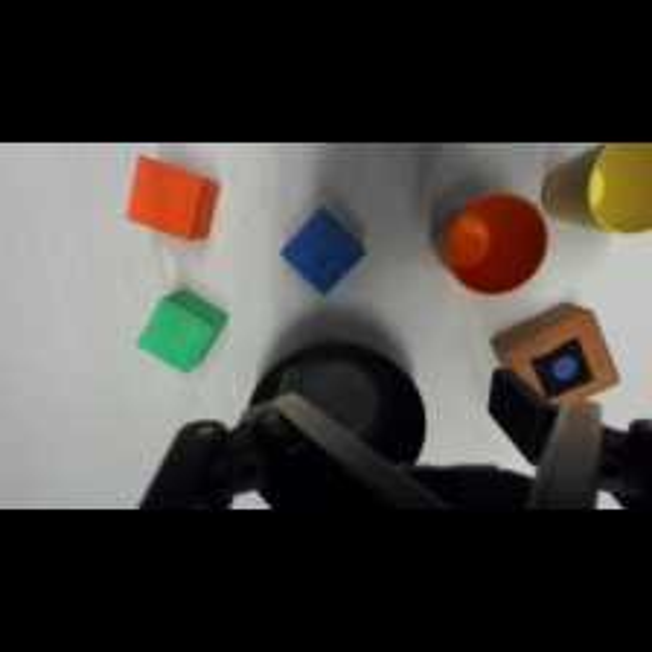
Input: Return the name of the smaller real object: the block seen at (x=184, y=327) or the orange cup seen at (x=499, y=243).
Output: the block
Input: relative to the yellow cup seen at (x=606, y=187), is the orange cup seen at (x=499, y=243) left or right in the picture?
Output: left
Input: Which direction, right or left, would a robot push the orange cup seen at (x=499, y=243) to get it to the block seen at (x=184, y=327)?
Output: left
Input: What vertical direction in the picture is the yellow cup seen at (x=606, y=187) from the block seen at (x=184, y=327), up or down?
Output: up
